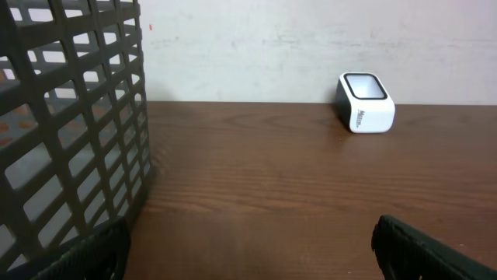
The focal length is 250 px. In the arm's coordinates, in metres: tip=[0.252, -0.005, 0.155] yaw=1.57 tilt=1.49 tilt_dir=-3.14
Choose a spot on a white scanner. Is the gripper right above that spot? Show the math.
White scanner: pixel (365, 104)
Where the gripper would land: below the picture
Offset right in the picture ≈ 0.212 m
Offset up in the picture ≈ 0.362 m
Picture right, in the arm's axes = (cos(yaw), sin(yaw)) = (cos(1.57), sin(1.57)) = (0.001, 1.000)
Picture up, in the arm's axes = (-sin(yaw), cos(yaw)) = (-1.000, 0.001)
Move = offset right × picture right + offset up × picture up = 0.212 × (0.001, 1.000) + 0.362 × (-1.000, 0.001) = (-0.362, 0.212) m
Goal = tip + move = (0.252, -0.005) + (-0.362, 0.212) = (-0.110, 0.207) m
Length of the move = √((-0.362)² + 0.212²) = 0.420 m
Lined up (within 0.02 m)? 0.420 ≥ 0.02, so no
